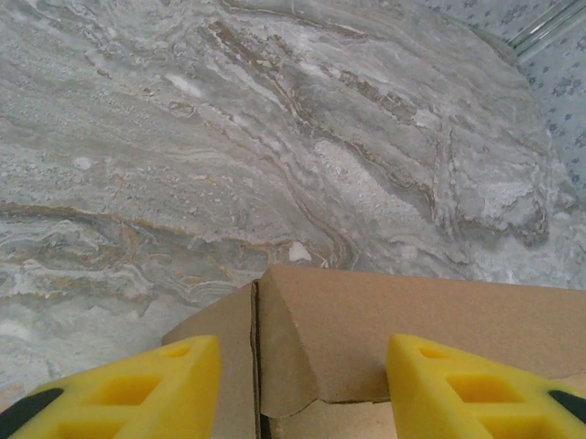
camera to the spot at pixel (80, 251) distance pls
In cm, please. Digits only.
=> 23.5
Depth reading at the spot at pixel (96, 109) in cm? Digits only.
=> 27.3
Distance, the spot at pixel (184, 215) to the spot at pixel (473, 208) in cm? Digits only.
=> 36.6
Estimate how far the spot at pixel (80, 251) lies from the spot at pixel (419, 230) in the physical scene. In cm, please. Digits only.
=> 32.4
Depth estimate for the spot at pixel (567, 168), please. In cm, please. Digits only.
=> 70.5
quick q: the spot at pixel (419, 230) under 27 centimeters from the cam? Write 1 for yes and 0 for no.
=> 0
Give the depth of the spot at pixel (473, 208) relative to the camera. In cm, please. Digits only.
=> 46.3
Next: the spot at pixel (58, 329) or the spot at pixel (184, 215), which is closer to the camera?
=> spot at pixel (58, 329)
